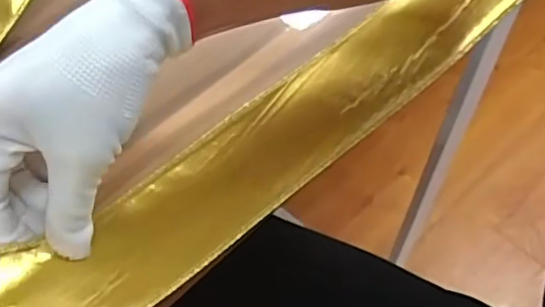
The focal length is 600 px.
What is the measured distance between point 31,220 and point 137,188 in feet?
0.20

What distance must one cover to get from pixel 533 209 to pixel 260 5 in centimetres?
119.5

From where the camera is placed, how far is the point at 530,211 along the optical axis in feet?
4.41

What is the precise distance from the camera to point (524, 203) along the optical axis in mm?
1353

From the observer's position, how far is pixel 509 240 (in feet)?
4.22

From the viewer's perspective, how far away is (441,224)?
1.31 m

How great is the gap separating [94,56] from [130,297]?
0.11m

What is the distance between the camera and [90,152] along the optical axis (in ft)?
0.82

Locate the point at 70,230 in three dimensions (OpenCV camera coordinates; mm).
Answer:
(-97, 37, 273)

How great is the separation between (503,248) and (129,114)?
115.1 centimetres

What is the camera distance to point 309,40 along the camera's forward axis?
1.306 feet

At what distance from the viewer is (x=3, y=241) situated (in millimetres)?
258

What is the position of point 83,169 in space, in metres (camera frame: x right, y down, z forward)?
(-0.084, 0.007, 0.255)

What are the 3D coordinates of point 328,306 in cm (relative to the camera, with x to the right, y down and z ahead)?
(4.8, 14.0, 55.4)

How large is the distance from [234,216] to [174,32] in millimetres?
98

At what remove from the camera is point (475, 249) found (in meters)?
1.26

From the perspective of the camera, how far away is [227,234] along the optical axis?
0.30 metres
